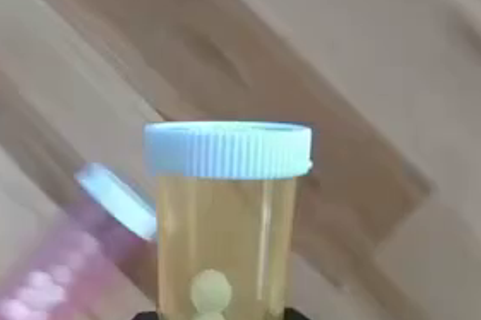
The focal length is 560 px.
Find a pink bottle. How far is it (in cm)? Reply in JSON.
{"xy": [89, 252], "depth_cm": 17.7}
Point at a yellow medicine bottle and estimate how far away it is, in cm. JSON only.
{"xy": [226, 166], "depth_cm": 8.2}
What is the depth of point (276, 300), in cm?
9.3
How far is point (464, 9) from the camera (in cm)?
16.9
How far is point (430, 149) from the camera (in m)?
0.170
